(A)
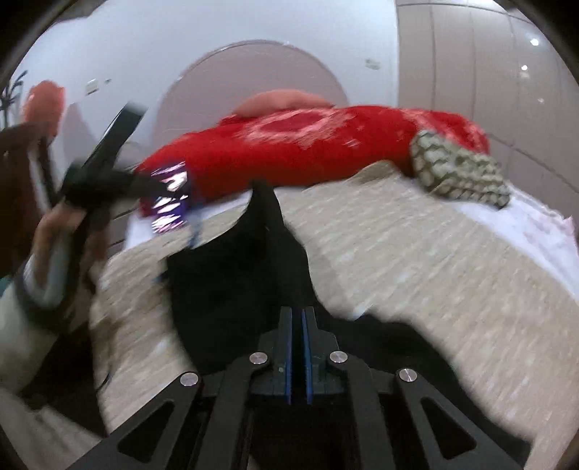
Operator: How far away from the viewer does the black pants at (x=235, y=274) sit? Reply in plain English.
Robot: Measured from the camera, the black pants at (x=235, y=274) are 29.1 cm away.
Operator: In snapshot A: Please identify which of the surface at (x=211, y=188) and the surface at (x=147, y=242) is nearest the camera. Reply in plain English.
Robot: Out of the surface at (x=211, y=188) and the surface at (x=147, y=242), closest to the camera is the surface at (x=147, y=242).
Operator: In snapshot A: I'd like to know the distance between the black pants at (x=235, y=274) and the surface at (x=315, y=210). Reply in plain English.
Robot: A straight line from the black pants at (x=235, y=274) to the surface at (x=315, y=210) would be 25.3 cm long.
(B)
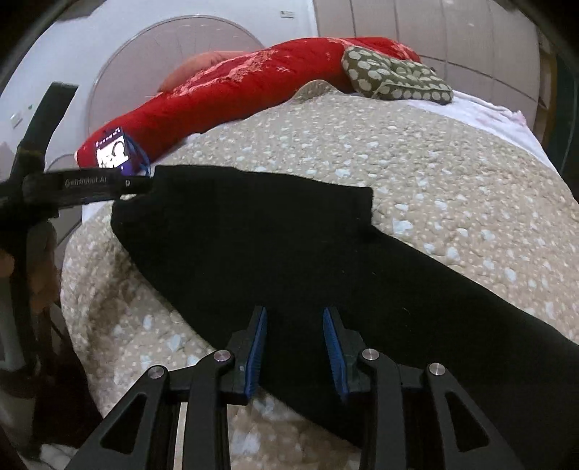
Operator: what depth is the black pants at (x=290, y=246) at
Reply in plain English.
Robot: Relative to the camera, the black pants at (x=290, y=246) sit at a depth of 15.9 cm.
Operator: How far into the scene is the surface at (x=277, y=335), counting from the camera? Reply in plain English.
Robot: The camera is separated from the surface at (x=277, y=335) by 12.5 cm.
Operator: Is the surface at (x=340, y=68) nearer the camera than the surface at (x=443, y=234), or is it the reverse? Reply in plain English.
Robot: Looking at the surface at (x=340, y=68) and the surface at (x=443, y=234), what sits nearer the lens is the surface at (x=443, y=234).
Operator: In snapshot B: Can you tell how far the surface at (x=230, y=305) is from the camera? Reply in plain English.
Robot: The camera depth at the surface at (x=230, y=305) is 14.1 cm.
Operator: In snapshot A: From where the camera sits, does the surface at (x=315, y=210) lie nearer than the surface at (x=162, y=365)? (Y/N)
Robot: N
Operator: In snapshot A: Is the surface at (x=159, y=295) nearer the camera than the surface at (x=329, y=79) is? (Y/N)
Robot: Y
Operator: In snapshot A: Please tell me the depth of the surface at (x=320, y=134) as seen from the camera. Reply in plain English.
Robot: The depth of the surface at (x=320, y=134) is 55.8 cm.
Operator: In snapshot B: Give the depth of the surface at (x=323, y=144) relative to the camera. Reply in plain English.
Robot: Measured from the camera, the surface at (x=323, y=144) is 29.4 cm away.
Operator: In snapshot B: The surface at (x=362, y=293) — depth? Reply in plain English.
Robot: The range from the camera to the surface at (x=362, y=293) is 13.3 cm.
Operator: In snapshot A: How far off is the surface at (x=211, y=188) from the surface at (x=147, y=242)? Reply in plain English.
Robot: The distance of the surface at (x=147, y=242) from the surface at (x=211, y=188) is about 19.3 cm.
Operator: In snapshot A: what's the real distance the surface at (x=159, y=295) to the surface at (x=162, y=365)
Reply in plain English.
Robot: distance from the surface at (x=159, y=295) to the surface at (x=162, y=365) is roughly 11.9 cm
